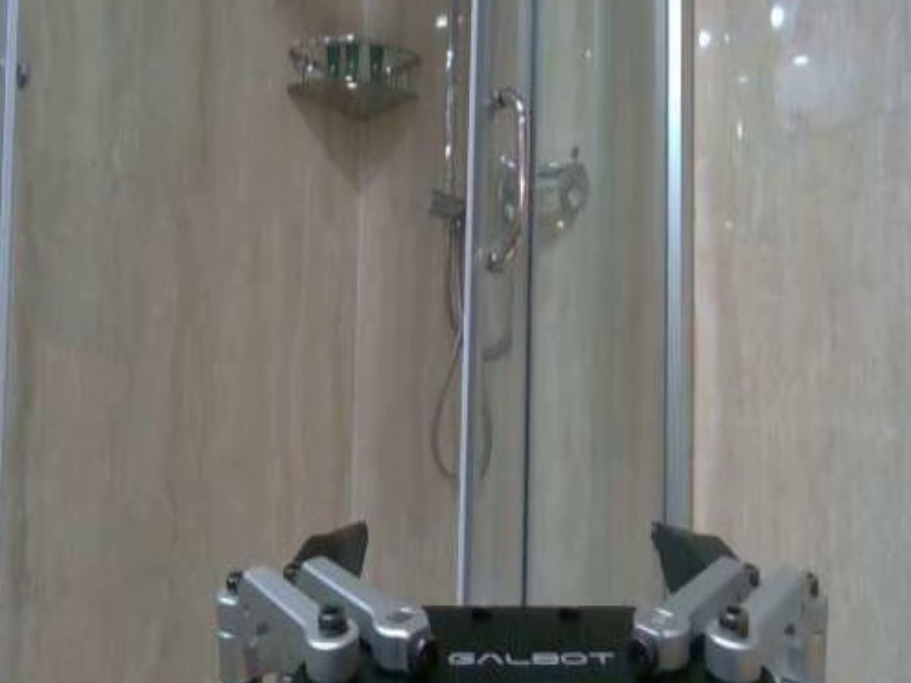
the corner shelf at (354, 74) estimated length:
0.3m.
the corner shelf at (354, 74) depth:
1.4m.
